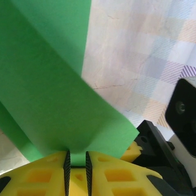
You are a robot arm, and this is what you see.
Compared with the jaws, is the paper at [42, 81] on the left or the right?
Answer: Left
